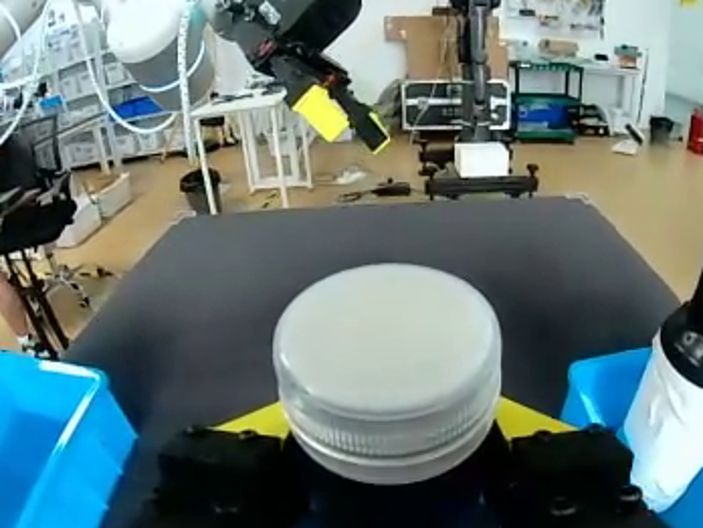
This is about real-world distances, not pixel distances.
- pixel [164, 221] → pixel [247, 130] length: 0.80 m
- pixel [453, 332] → pixel [211, 158] length: 4.02 m
- pixel [697, 425] → pixel [116, 225] length: 3.11 m
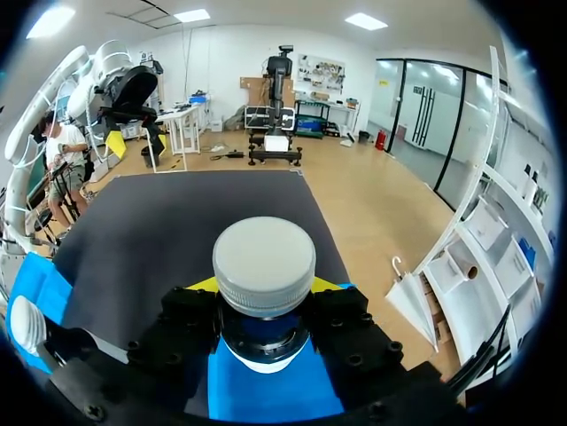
- pixel [190, 74] → pixel [290, 106] length: 2.23 m
- pixel [369, 102] → pixel [330, 224] length: 3.87 m
- pixel [315, 98] → pixel [426, 202] length: 3.04 m
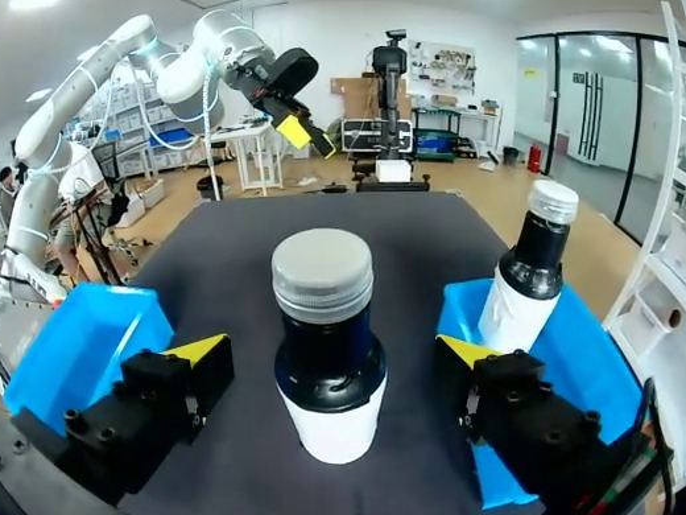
- pixel [107, 251] → pixel [513, 102] length: 5.40 m
- pixel [457, 97] → pixel [389, 235] length: 4.27 m
- pixel [374, 301] → pixel [118, 225] length: 2.98 m
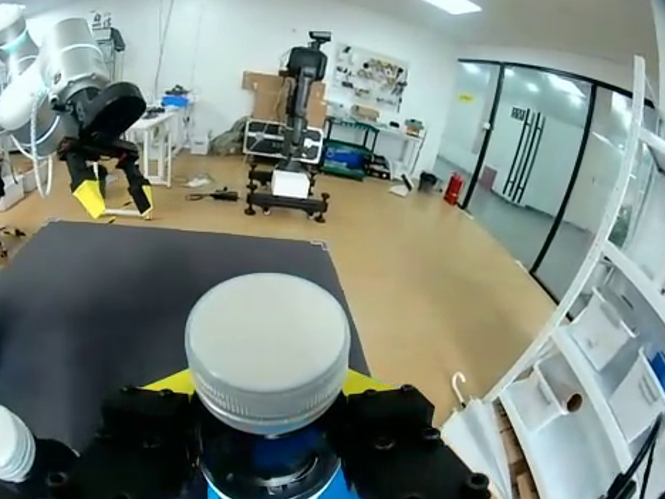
- pixel [499, 100] → pixel [64, 222] length: 4.46 m
- pixel [350, 248] → pixel [468, 137] length: 2.97 m
- pixel [36, 266] → pixel [250, 226] length: 1.90 m
